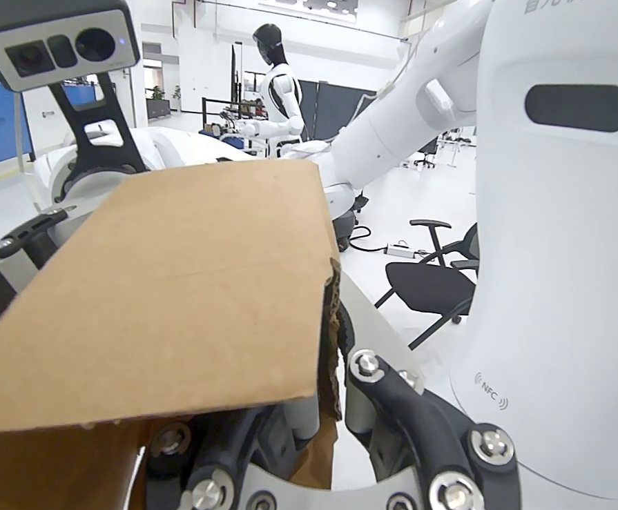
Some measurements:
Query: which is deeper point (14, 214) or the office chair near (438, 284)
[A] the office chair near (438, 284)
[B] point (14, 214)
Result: [B]
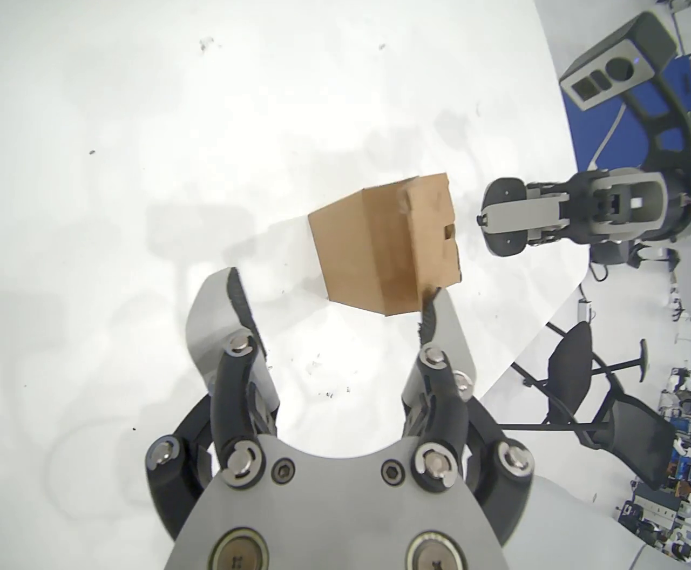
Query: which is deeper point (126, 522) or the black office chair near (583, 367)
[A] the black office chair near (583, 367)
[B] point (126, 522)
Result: [A]
